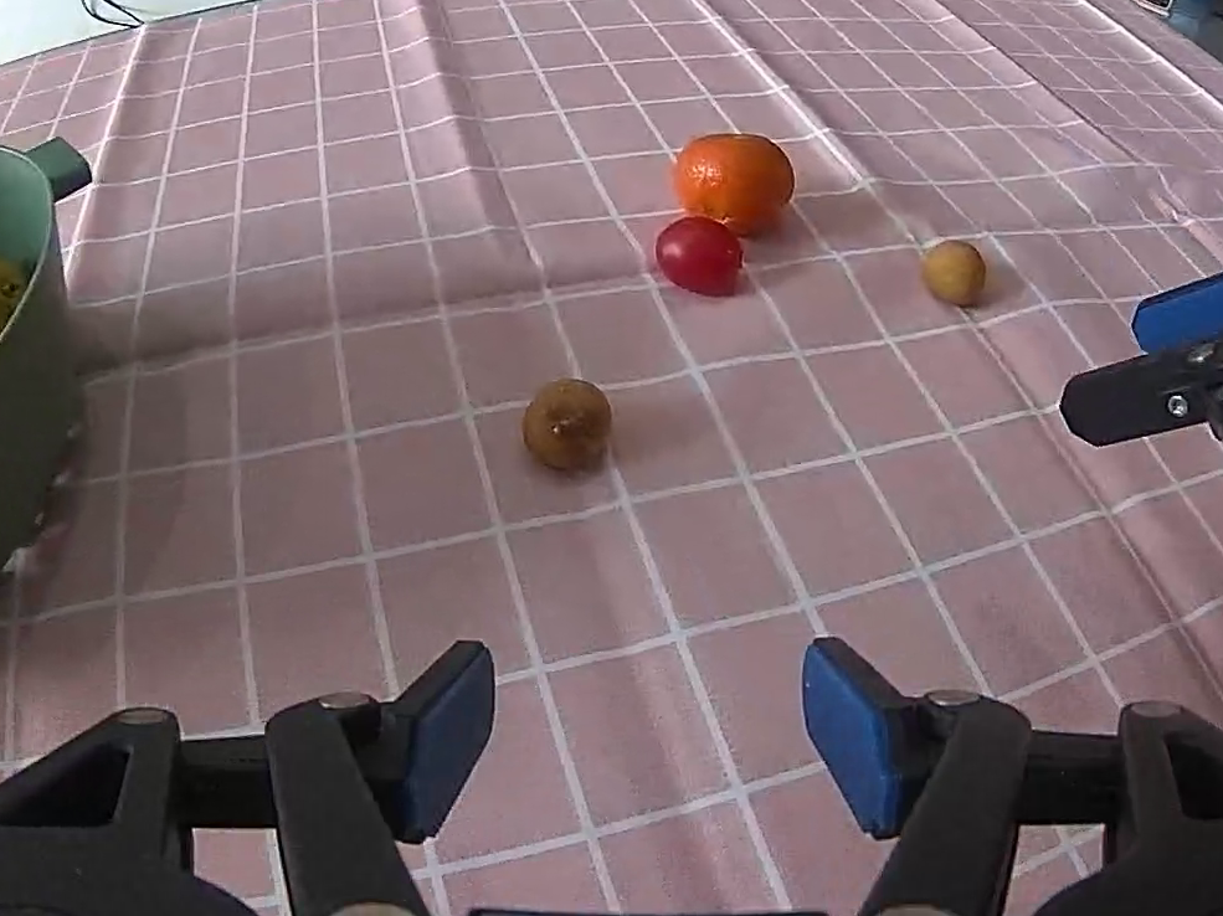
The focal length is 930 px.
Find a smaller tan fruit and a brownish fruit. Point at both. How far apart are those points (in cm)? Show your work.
Smaller tan fruit: pixel (954, 269), depth ~ 34.3 cm
Brownish fruit: pixel (565, 425), depth ~ 27.1 cm
Gap across the image ~ 15.5 cm
Depth gap = 34.3 - 27.1 = 7.2 cm
Straight-line distance = sqrt(gap across the image**2 + depth gap**2) = sqrt(15.5**2 + 7.2**2) = 17.1 cm
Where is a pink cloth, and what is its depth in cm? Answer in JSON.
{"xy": [892, 555], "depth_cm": 27.2}
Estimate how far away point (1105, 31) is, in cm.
60.1
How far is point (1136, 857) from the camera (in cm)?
6.2
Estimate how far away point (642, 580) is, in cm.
26.0
